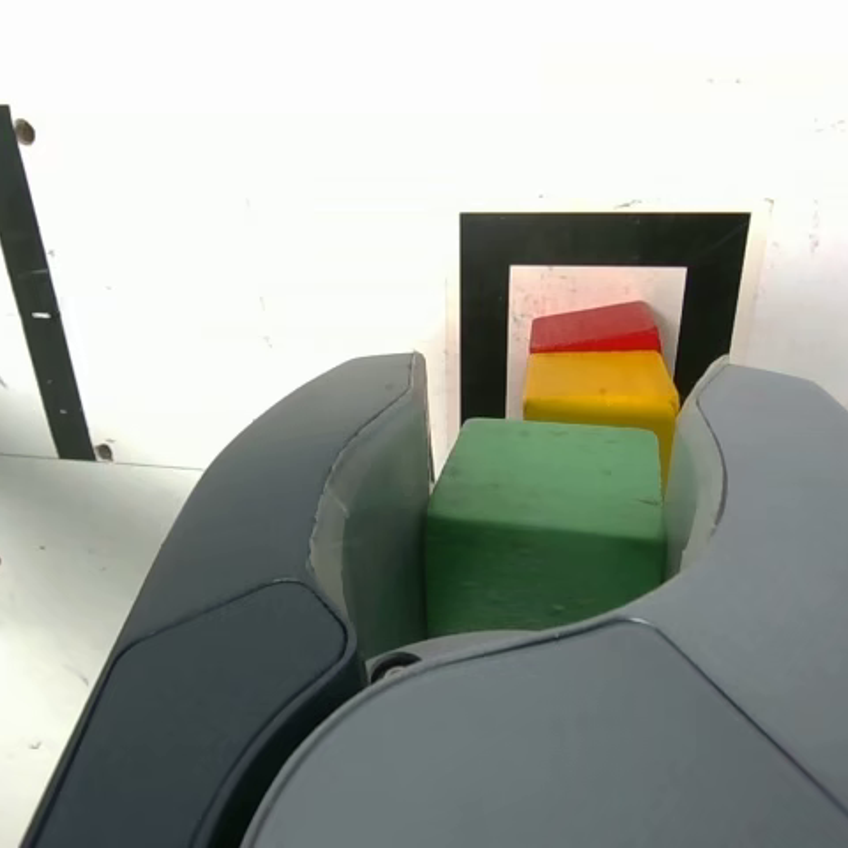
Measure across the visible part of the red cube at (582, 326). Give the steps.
Real size: about 4.3 cm
Edges: (530, 328), (657, 325)
Size in the image = sqrt((657 - 530)^2 + (328 - 325)^2) = 127 px
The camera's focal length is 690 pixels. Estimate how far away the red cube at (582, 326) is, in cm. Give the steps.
Depth = focal length * real size / size in the image = 690 * 4.3 / 127 = 23.4 cm
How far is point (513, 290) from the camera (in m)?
0.253
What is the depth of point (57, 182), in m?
0.268
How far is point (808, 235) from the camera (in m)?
0.228
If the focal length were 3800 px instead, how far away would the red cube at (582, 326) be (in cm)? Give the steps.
Depth = focal length * real size / size in the image = 3800 * 4.3 / 127 = 128.7 cm
